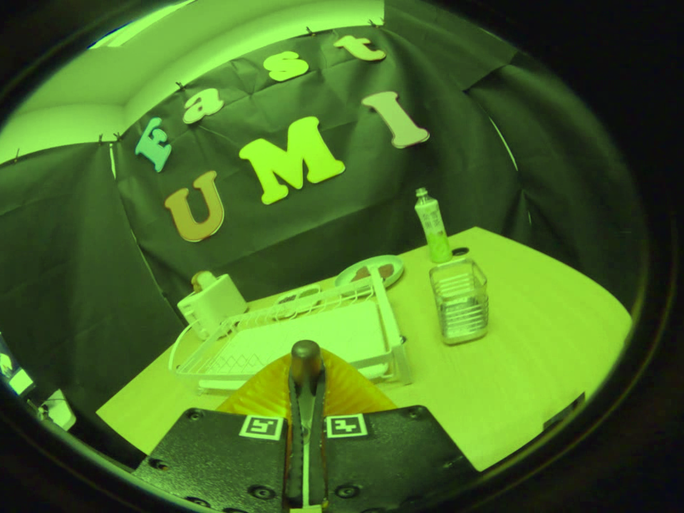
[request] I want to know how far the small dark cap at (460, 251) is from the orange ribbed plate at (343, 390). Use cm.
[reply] roughly 61.9cm
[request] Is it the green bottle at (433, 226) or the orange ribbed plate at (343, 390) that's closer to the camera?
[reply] the orange ribbed plate
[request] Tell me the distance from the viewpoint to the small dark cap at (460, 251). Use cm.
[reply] roughly 60.0cm
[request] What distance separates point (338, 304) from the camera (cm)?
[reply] roughly 55.8cm
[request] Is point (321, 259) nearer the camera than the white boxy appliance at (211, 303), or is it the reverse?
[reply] the white boxy appliance at (211, 303)
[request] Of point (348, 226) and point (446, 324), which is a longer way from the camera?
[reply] point (348, 226)
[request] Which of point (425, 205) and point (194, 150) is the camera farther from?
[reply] point (194, 150)
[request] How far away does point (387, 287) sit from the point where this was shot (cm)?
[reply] roughly 56.4cm
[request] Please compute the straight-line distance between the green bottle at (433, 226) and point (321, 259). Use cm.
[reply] roughly 47.4cm
